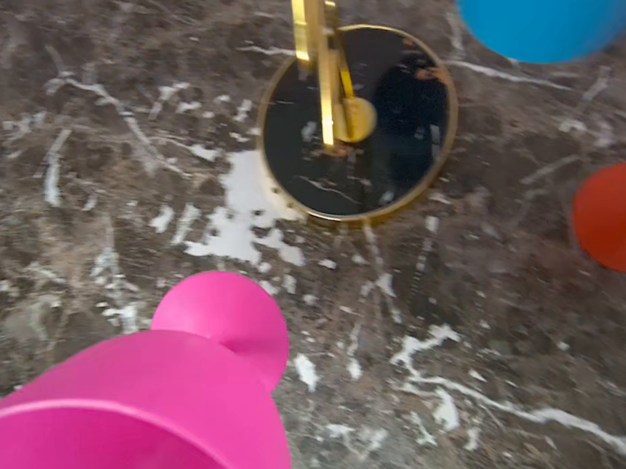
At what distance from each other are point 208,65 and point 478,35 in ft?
0.928

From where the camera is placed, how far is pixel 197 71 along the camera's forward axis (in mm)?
442

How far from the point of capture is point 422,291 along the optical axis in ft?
1.136

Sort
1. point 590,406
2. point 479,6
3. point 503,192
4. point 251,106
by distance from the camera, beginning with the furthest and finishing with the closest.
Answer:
point 251,106, point 503,192, point 590,406, point 479,6

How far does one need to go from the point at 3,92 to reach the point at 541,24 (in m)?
0.514

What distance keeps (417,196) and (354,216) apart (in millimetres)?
54

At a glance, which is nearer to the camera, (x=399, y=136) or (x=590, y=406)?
(x=590, y=406)

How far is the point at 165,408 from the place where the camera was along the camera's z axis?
0.261 ft

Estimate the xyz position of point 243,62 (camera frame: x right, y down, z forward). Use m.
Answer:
(-0.065, -0.145, 0.434)

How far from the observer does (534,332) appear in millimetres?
324

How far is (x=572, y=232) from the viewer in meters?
0.338

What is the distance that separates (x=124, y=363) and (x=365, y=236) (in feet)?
0.931

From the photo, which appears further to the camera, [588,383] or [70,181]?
[70,181]

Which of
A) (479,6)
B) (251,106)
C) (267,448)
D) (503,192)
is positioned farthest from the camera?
(251,106)

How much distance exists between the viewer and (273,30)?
43.7 centimetres

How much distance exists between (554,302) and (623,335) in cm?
4.6

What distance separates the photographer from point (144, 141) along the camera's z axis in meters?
0.434

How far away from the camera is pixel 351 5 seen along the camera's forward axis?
426 mm

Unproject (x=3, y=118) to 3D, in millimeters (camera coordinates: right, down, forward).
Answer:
(-327, -112, 477)

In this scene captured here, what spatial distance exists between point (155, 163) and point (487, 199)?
29.0 centimetres

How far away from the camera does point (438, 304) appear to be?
341mm

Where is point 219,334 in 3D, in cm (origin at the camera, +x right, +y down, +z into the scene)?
(-4.8, 4.9, 22.5)
